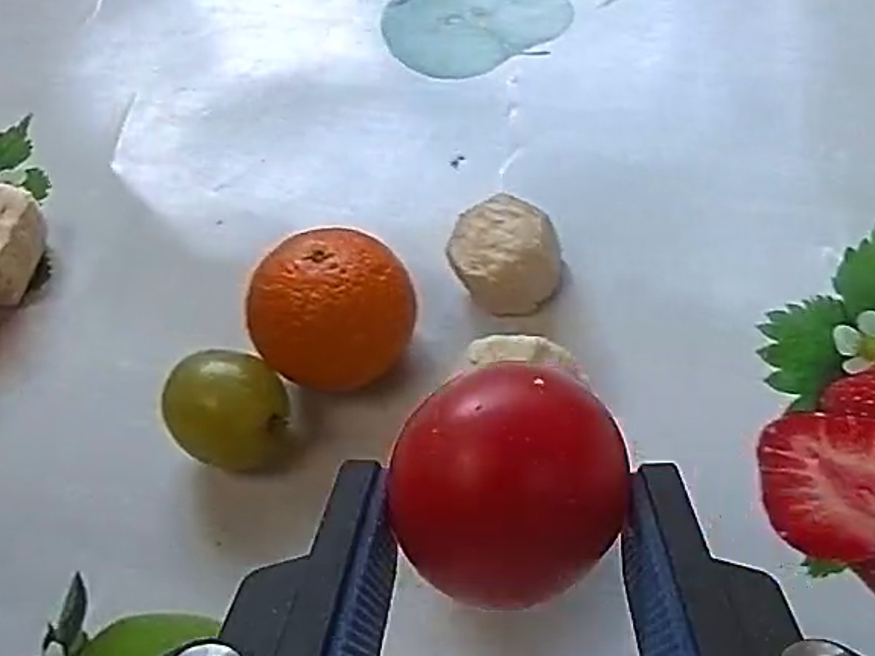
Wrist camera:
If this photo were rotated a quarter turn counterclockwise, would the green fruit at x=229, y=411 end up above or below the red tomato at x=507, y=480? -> below
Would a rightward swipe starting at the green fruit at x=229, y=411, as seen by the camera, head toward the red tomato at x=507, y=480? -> yes
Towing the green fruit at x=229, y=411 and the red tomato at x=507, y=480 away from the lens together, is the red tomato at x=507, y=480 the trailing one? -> yes
